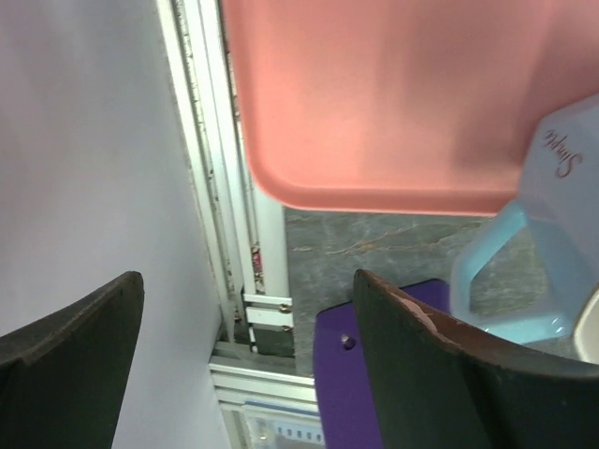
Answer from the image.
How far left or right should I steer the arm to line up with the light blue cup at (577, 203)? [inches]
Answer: Right by 4.8 in.
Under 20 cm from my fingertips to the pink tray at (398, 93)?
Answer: Yes.
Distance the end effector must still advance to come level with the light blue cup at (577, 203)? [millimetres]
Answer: Roughly 19 mm.
